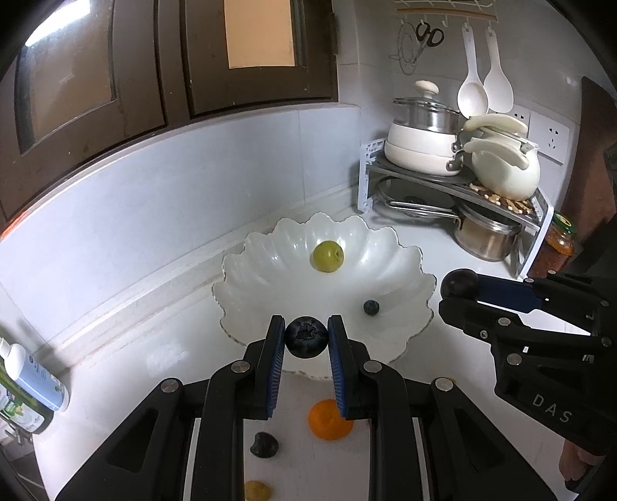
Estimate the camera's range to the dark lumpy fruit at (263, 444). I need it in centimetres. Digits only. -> 17.4
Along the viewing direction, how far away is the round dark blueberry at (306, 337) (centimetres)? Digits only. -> 11.2
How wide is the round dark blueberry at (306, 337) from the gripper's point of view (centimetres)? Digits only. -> 2.2
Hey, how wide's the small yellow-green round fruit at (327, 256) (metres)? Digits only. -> 0.052
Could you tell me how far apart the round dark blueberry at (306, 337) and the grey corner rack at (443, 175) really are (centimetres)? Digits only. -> 42.5
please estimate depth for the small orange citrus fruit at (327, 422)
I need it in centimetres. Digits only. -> 18.2
